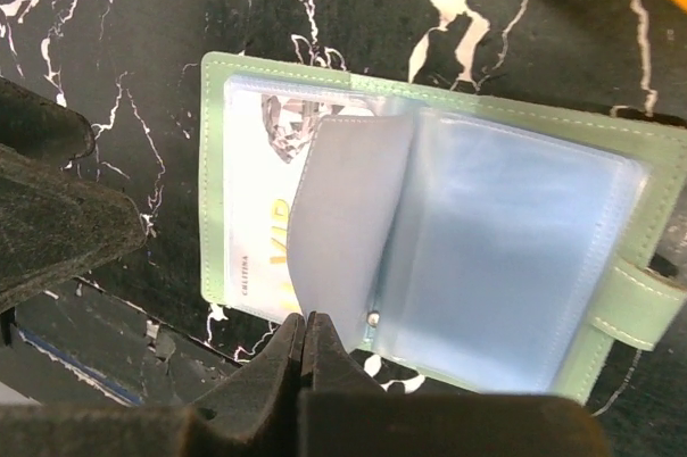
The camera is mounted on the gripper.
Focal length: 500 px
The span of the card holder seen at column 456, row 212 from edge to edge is 0.100 metres.
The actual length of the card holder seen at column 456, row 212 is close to 0.158 metres.
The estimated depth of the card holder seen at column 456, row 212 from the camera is 0.158 metres.
